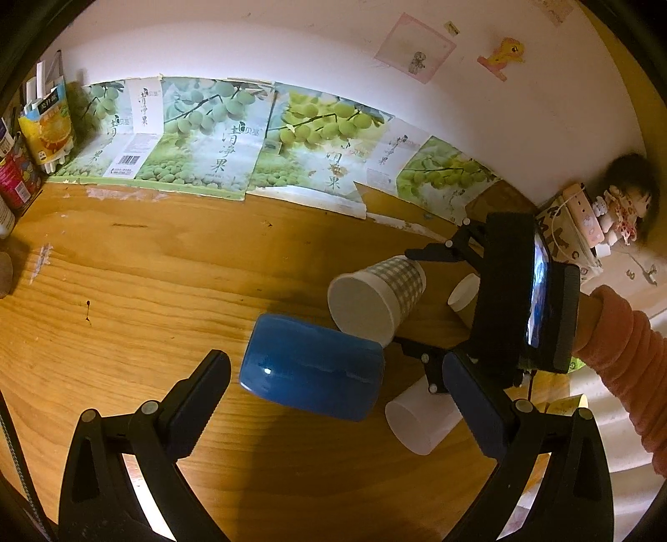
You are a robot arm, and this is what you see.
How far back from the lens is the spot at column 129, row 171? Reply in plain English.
Maybe 22.9 centimetres.
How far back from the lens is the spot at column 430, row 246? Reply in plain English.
Maybe 23.1 centimetres.
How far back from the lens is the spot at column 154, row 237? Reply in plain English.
Maybe 21.6 centimetres.
